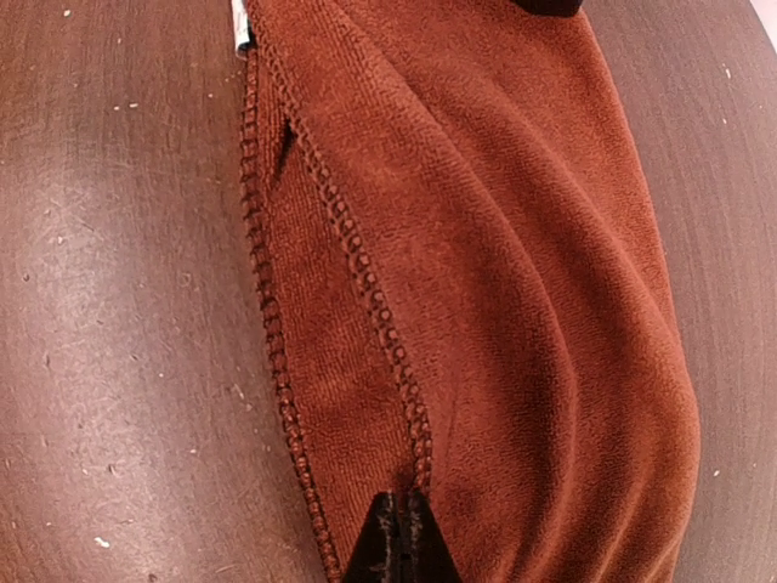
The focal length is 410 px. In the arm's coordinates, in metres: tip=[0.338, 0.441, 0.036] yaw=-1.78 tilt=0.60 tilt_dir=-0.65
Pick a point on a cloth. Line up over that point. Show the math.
Cloth: pixel (476, 349)
Where the gripper would land: (382, 484)
Offset right in the picture ≈ 0.024 m
Offset up in the picture ≈ 0.039 m
Picture right, in the arm's axes = (cos(yaw), sin(yaw)) = (cos(-1.78), sin(-1.78)) = (-0.208, -0.978)
Picture up, in the arm's axes = (-sin(yaw), cos(yaw)) = (0.978, -0.208)
Move = offset right × picture right + offset up × picture up = 0.024 × (-0.208, -0.978) + 0.039 × (0.978, -0.208) = (0.033, -0.032) m
New position = tip + move = (0.338, 0.441) + (0.033, -0.032) = (0.371, 0.409) m
Distance to move = √(0.033² + (-0.032)²) = 0.046 m
Lined up already (within 0.02 m)? 0.046 ≥ 0.02, so no
